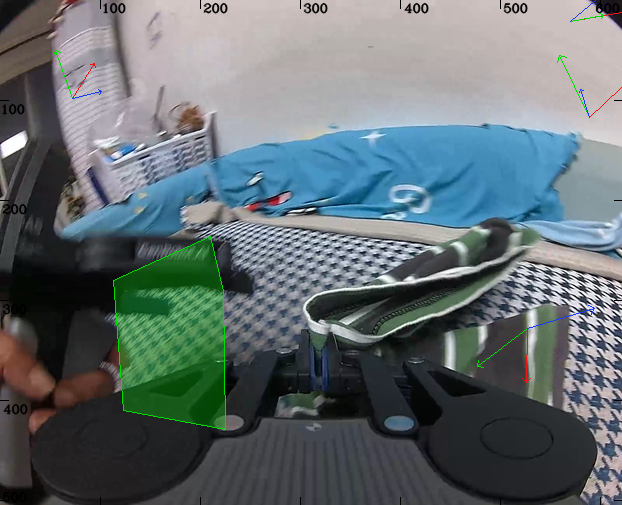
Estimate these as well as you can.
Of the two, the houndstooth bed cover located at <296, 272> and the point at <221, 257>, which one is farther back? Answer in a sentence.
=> Of the houndstooth bed cover located at <296, 272> and the point at <221, 257>, the one sitting further away is the houndstooth bed cover located at <296, 272>.
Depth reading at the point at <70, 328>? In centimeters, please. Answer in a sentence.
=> The scene depth at the point at <70, 328> is 11.5cm.
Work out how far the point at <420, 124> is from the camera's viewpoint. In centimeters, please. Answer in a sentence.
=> The range from the camera to the point at <420, 124> is 45.9cm.
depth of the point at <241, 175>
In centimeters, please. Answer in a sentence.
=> The z-distance from the camera to the point at <241, 175> is 71.7cm.
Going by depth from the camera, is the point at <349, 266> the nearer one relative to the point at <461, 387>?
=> No.
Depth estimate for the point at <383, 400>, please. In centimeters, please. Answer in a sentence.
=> Judging by eye, the point at <383, 400> is 6.5cm from the camera.
